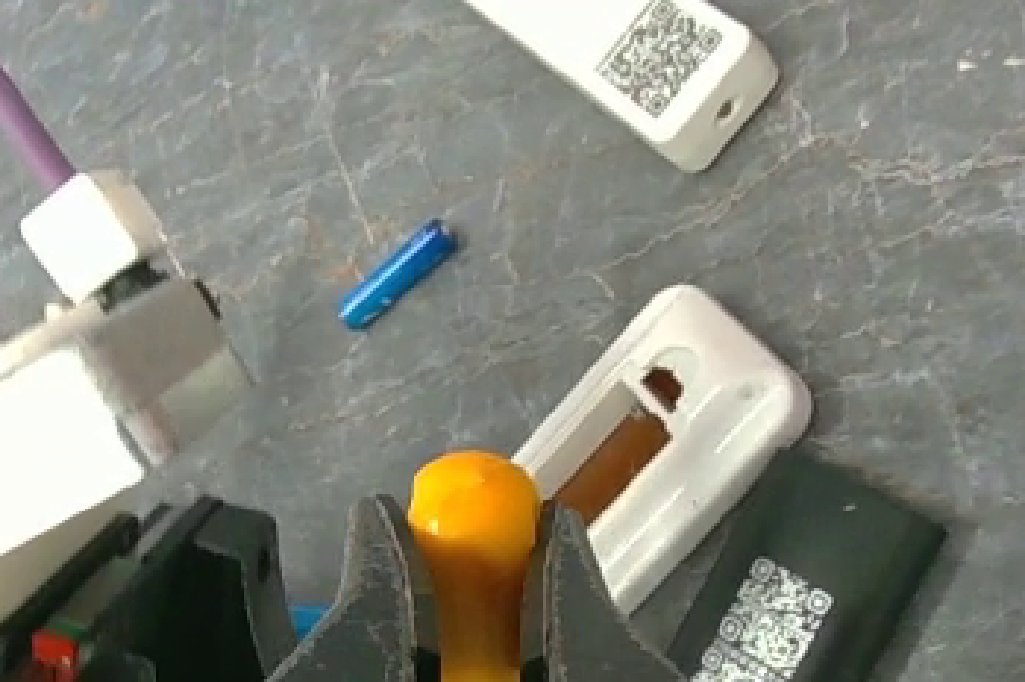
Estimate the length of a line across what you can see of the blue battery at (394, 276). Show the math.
True size ≈ 4.3 cm
Endpoints: (343, 323), (448, 229)
Size in pixels = √((448 - 343)² + (323 - 229)²) = 141 px
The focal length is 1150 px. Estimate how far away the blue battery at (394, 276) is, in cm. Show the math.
Depth = focal length × true size / size in pixels = 1150 × 4.3 / 141 = 35.1 cm
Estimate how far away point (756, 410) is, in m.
0.245
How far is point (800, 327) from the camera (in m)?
0.265
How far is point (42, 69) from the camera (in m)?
0.543
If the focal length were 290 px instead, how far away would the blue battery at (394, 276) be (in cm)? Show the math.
Depth = focal length × true size / size in pixels = 290 × 4.3 / 141 = 8.8 cm
